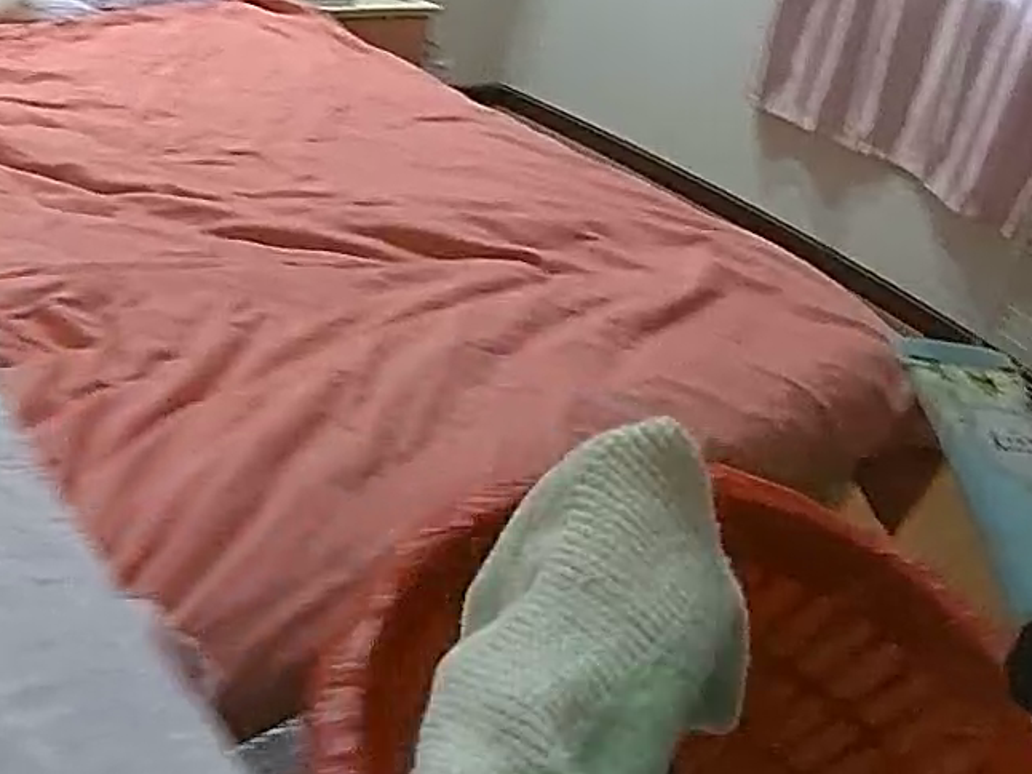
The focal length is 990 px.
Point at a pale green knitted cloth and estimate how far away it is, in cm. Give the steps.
Location: (606, 635)
Opposite edges: (459, 644), (675, 748)
Apparent size = √((675 - 459)² + (748 - 644)²) = 240 px
Actual size ≈ 2.5 cm
Depth = focal length · actual size / apparent size = 990 · 2.5 / 240 = 10.3 cm
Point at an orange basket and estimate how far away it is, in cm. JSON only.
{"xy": [898, 773], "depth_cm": 40.2}
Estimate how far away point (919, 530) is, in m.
1.667
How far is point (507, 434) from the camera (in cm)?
83.1
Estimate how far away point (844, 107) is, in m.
2.287
